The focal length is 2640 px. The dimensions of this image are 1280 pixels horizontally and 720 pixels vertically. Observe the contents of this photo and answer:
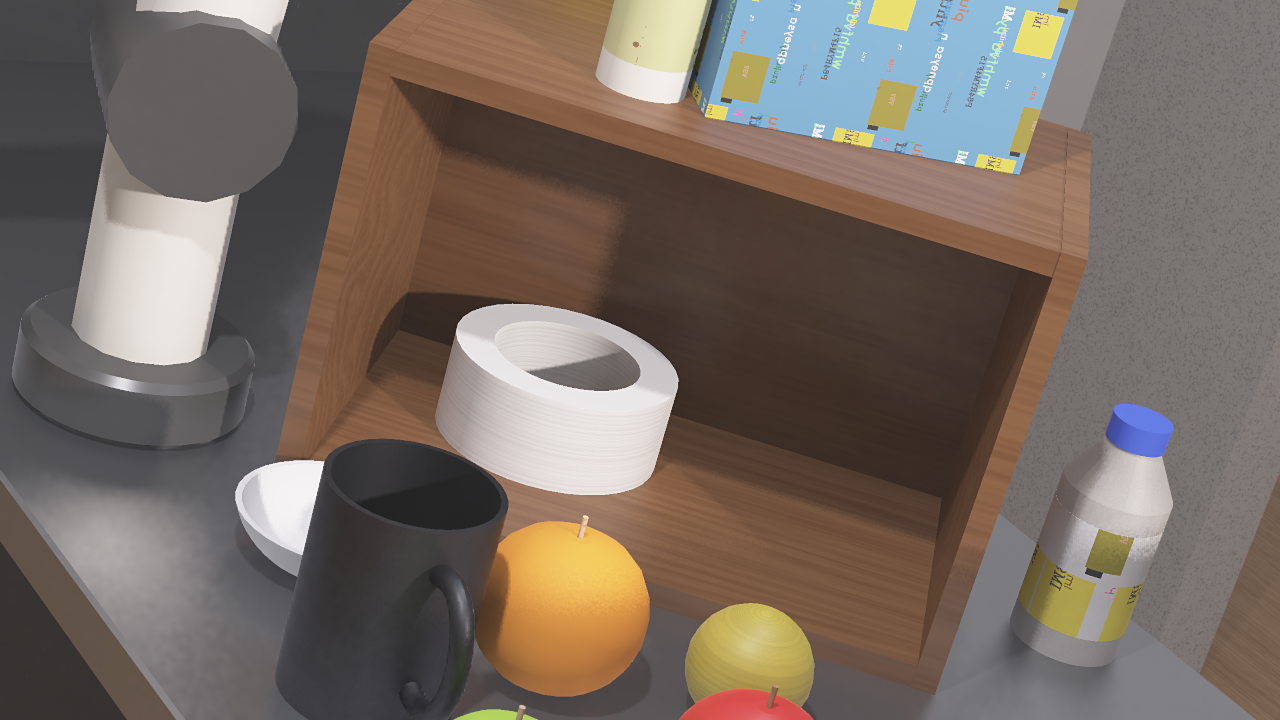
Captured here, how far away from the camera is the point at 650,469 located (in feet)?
4.38

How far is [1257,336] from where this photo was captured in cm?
318.3

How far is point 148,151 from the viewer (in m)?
1.20

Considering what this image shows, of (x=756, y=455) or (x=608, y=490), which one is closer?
(x=608, y=490)

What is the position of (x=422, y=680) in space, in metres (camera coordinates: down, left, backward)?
(0.131, 0.089, -1.076)

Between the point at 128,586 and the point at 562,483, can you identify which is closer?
the point at 128,586

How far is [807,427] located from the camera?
4.617ft

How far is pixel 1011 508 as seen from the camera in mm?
3534

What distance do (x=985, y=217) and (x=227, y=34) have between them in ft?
1.14

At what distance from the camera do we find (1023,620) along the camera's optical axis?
1310 millimetres

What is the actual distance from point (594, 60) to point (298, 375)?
20.1 cm

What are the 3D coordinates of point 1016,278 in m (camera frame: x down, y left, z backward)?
(-0.042, -0.194, -1.358)

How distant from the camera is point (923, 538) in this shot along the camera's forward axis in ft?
4.46

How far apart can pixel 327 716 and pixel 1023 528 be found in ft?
8.27

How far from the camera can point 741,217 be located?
137.1 cm

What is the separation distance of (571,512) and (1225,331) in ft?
6.83

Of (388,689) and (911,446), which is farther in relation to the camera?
(911,446)

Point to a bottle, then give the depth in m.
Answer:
[1097, 542], 1.275 m
